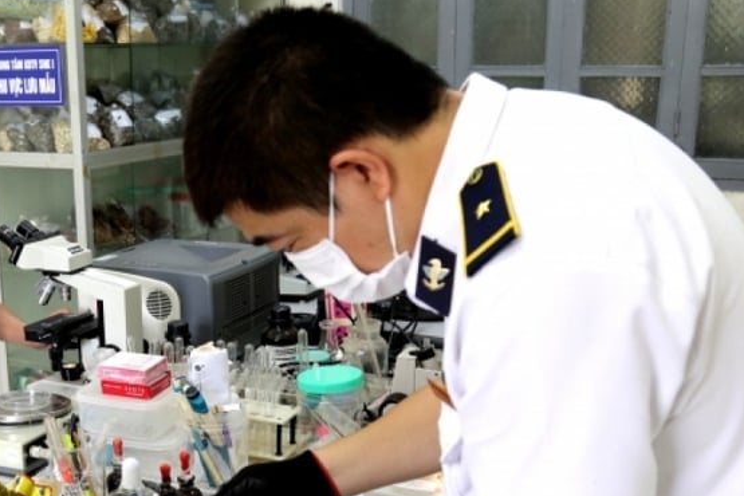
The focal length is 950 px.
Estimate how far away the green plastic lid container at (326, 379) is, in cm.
198.3
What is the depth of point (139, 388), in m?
1.815
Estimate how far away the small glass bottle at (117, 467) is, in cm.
173.8
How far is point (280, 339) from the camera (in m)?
2.527
